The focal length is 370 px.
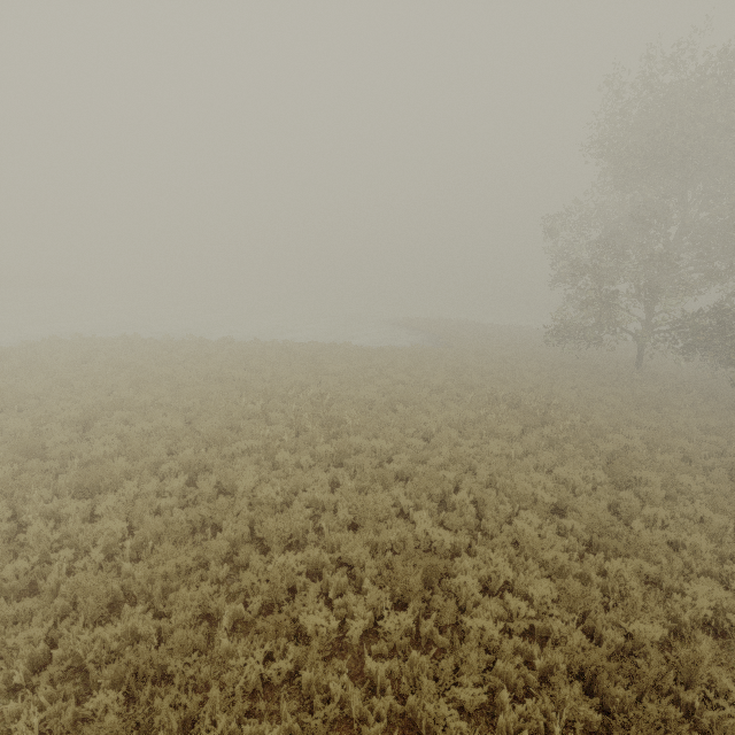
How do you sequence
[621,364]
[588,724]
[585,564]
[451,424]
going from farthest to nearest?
[621,364] > [451,424] > [585,564] > [588,724]

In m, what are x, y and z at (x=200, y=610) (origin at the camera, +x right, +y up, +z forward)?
(-2.66, -3.87, 5.86)

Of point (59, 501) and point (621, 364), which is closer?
point (59, 501)

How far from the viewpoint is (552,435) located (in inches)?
510

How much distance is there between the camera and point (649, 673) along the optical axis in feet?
16.6

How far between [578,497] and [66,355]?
21.4 meters

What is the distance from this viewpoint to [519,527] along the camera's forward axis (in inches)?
313

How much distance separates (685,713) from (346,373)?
15.4 m

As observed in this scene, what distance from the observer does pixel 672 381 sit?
2262cm

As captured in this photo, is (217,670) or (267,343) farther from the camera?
(267,343)

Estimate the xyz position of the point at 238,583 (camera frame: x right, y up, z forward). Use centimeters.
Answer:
(-230, -385, 654)

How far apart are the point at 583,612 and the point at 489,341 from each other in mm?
27350

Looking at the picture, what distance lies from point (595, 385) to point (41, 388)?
2633 centimetres

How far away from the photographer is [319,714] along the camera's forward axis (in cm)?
474

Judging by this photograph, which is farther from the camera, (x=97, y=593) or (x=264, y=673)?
(x=97, y=593)

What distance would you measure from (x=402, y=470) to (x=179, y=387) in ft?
34.0

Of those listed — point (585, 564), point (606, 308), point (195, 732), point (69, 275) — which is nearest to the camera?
point (195, 732)

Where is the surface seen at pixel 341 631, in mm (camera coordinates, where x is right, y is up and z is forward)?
(-412, -4199, 5855)

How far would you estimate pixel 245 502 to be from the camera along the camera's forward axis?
27.2ft

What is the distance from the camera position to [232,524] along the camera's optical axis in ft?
24.9

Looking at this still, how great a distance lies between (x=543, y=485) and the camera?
9891mm
